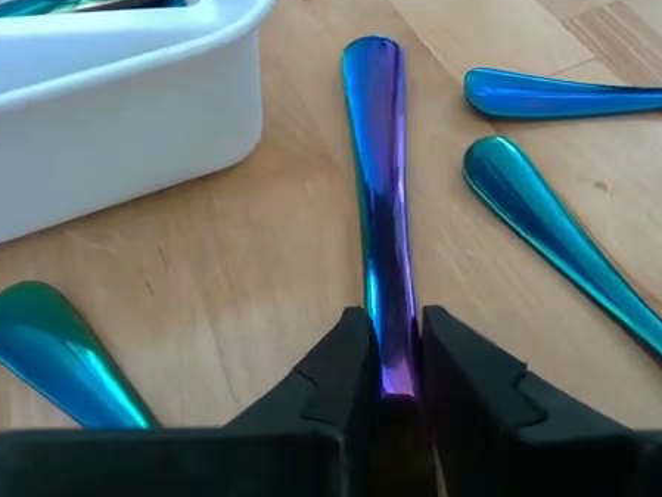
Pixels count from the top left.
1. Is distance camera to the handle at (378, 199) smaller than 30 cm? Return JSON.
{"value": true}
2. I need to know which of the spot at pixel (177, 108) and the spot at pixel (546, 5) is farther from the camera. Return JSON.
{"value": "spot at pixel (546, 5)"}
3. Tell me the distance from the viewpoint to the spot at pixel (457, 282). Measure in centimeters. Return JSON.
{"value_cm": 10.8}
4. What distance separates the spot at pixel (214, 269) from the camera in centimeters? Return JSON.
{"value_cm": 11.3}
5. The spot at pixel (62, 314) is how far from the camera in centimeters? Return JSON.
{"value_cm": 10.8}
